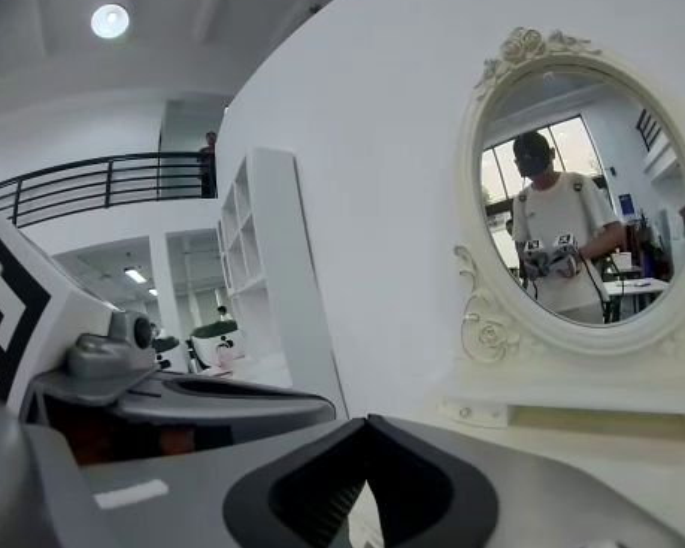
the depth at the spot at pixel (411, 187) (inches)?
24.9 inches.

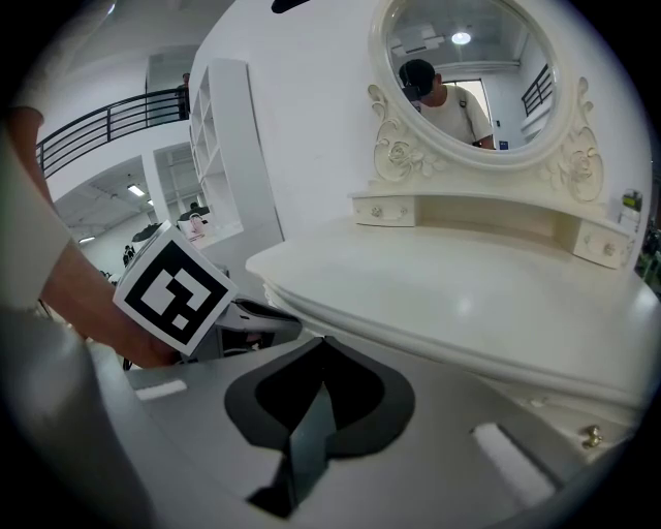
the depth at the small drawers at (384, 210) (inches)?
14.3 inches.

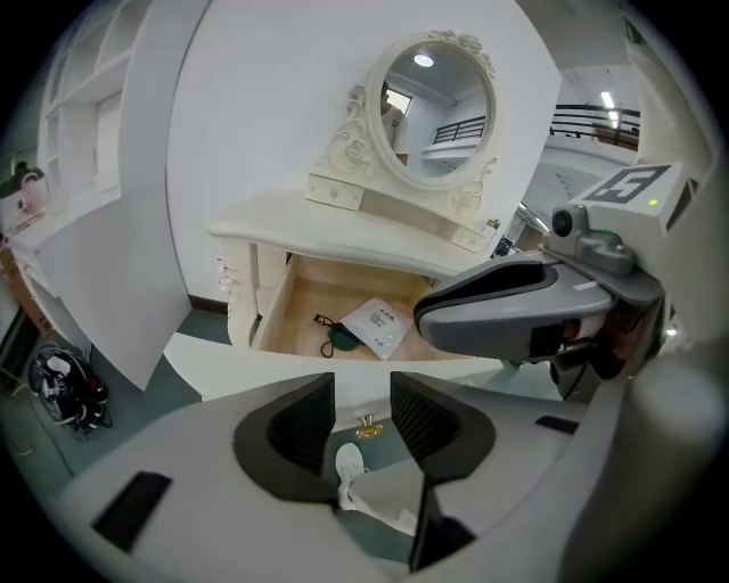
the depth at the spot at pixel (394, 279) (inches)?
16.6 inches.

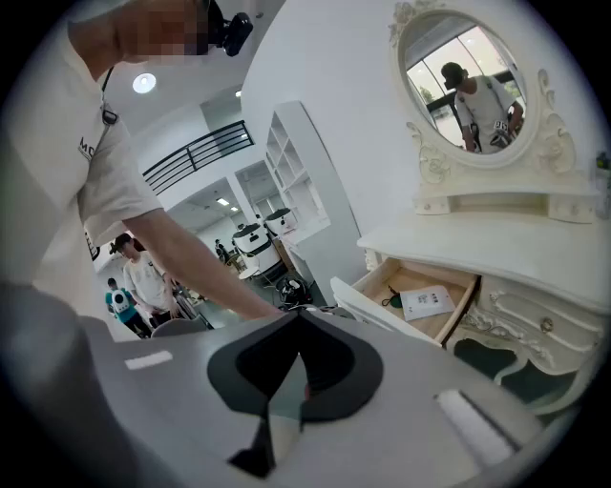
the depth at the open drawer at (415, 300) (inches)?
13.7 inches.

